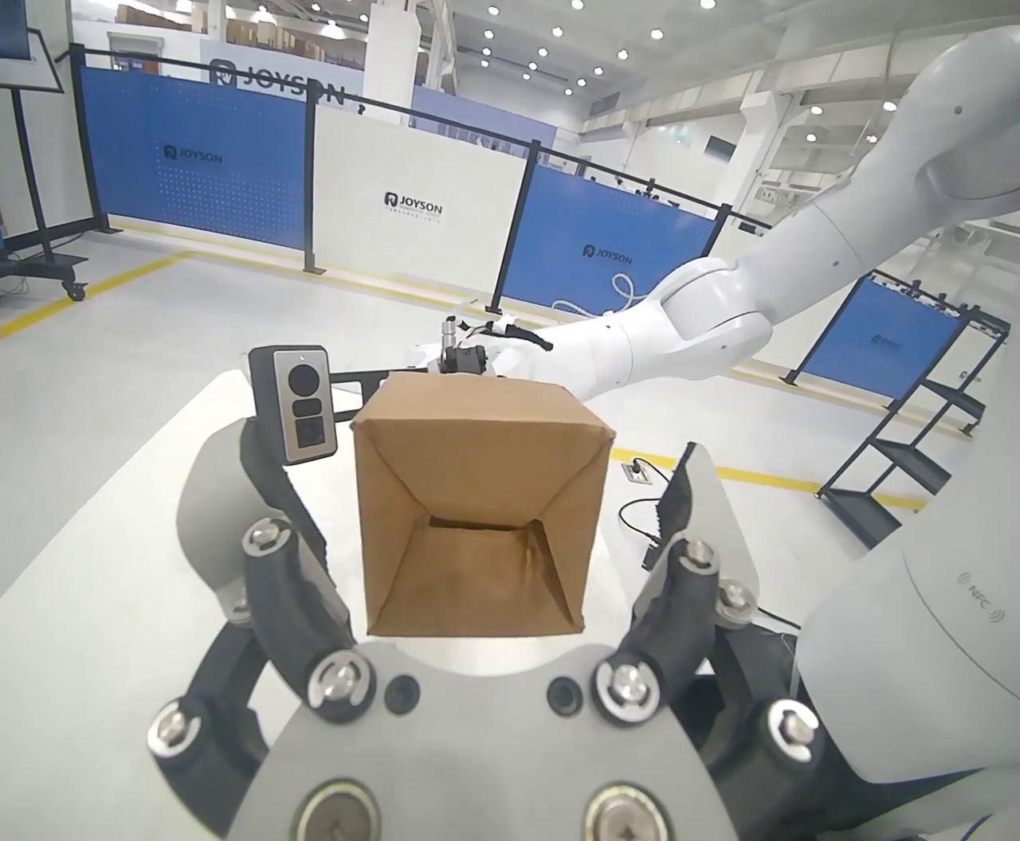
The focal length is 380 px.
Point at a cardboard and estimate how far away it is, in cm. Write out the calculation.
Pixel: (480, 477)
Endpoints: (359, 503), (599, 506)
Apparent span = √((599 − 359)² + (506 − 503)²) = 240 px
True span ≈ 7.3 cm
Depth = focal length × true span / apparent span = 380 × 7.3 / 240 = 11.6 cm
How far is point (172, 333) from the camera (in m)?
1.72
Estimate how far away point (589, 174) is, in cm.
281.1
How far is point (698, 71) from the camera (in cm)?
441.4
